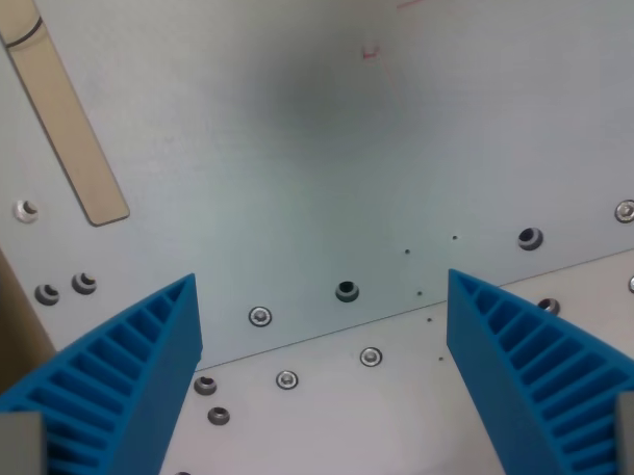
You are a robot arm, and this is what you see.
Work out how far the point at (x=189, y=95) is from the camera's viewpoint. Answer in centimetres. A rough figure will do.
The depth is 41 centimetres.
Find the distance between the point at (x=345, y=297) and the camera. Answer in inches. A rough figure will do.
18 inches or so.
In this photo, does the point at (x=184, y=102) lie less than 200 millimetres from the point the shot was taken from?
nope
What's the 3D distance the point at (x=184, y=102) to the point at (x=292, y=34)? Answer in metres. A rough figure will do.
It comes to 0.08 metres.
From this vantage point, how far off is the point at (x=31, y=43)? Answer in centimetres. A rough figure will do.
Around 40 centimetres.
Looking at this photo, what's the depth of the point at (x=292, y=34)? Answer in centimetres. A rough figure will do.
The camera is 40 centimetres from the point at (x=292, y=34).
